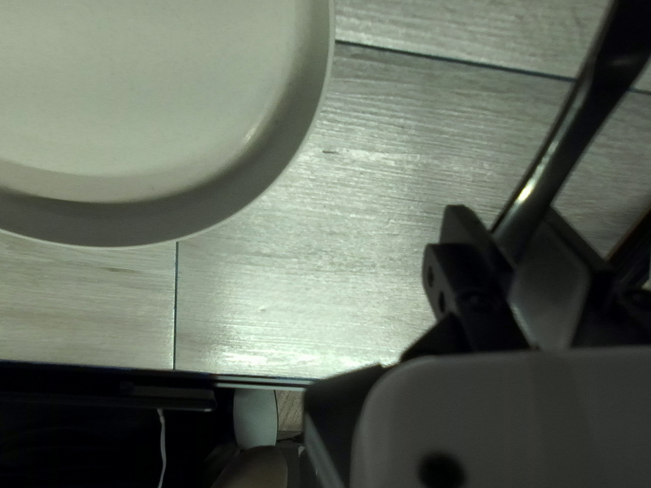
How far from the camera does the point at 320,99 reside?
0.24m

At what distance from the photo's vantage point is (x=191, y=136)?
0.903 feet

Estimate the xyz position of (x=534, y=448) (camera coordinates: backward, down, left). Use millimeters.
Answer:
(-71, 28, -29)

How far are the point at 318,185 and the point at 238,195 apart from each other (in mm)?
53

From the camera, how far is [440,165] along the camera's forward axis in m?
0.31

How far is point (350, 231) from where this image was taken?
339mm

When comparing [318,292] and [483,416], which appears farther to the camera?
[318,292]

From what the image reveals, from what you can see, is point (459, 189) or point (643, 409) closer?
point (643, 409)

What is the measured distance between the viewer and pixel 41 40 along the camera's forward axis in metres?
0.23

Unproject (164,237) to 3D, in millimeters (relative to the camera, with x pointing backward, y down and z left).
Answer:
(-298, -4, 98)

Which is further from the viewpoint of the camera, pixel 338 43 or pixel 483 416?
pixel 338 43

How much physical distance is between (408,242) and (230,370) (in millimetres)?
206

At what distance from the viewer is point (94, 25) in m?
0.23

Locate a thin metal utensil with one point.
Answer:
(542, 179)

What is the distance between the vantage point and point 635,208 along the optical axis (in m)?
0.35

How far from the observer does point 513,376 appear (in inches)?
3.22

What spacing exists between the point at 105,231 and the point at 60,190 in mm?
35

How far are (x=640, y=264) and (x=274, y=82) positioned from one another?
0.29m
